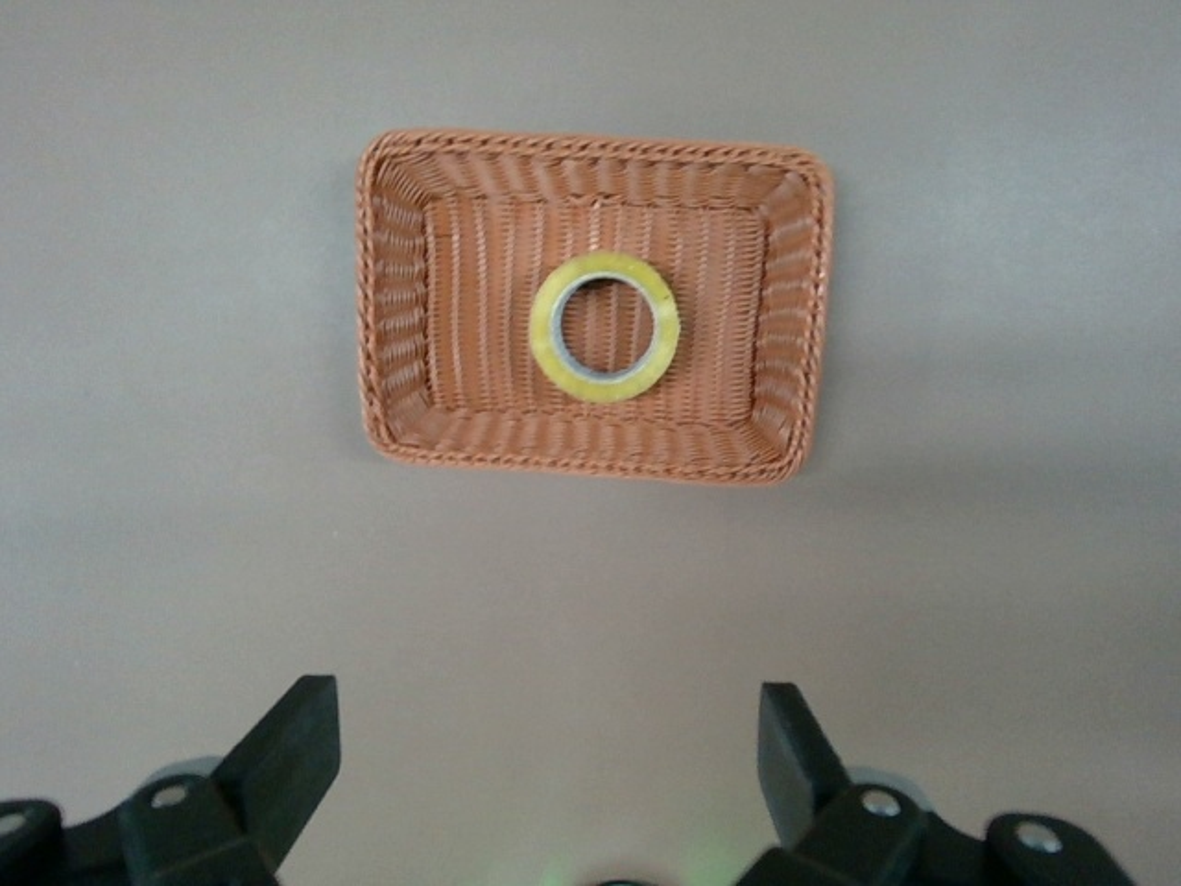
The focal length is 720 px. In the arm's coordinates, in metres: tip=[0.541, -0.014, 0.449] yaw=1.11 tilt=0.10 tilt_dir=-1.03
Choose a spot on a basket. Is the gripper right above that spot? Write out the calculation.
Basket: pixel (591, 456)
Where the gripper would land: (611, 438)
Gap right in the image ≈ -0.015 m
Gap up in the image ≈ -0.010 m
Image right, in the arm's axes = (cos(yaw), sin(yaw)) = (cos(1.11), sin(1.11)) = (0.445, 0.896)
Image up, in the arm's axes = (-sin(yaw), cos(yaw)) = (-0.896, 0.445)
Move = gap right · image right + gap up · image up = -0.015 · (0.445, 0.896) + (-0.010) · (-0.896, 0.445) = (0.002, -0.018) m
New position = tip + move = (0.541, -0.014) + (0.002, -0.018) = (0.543, -0.032) m
Distance to move = √(0.002² + (-0.018)²) = 0.018 m
Lined up (within 0.02 m)? 0.018 < 0.02, so yes
